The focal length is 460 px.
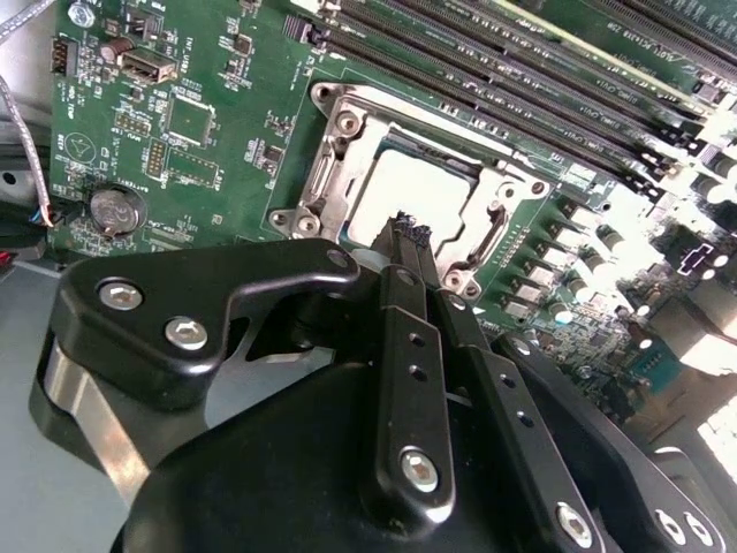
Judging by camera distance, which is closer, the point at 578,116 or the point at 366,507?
the point at 366,507

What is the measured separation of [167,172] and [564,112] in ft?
0.521

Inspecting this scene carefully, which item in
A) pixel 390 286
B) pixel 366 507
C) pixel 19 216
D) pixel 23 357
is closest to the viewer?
pixel 366 507

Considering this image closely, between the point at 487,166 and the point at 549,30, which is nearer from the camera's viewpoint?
the point at 549,30

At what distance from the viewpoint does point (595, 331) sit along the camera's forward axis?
0.228m

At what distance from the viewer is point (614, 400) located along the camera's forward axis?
0.240 m

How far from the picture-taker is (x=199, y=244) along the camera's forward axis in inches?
8.13

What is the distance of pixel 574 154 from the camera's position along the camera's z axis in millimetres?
176

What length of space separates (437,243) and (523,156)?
4.8 cm

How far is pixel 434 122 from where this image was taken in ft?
0.569

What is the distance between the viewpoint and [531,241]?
0.201 meters

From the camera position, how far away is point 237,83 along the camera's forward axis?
0.169 meters

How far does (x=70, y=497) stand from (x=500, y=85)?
0.651 feet

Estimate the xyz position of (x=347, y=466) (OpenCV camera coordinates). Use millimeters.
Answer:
(-3, 29, 69)

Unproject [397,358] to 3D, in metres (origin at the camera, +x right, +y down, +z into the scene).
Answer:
(0.006, 0.016, 0.086)

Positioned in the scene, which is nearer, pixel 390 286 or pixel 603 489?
pixel 603 489

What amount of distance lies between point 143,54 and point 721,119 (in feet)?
0.652

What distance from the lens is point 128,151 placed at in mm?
184

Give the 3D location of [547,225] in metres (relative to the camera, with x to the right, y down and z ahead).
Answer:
(0.078, -0.021, 0.197)

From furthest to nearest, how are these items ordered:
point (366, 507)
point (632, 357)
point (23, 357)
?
point (632, 357)
point (23, 357)
point (366, 507)

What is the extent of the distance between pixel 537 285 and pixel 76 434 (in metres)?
0.185

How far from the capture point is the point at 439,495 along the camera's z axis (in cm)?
6.3

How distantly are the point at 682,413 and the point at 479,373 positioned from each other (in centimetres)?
18.3
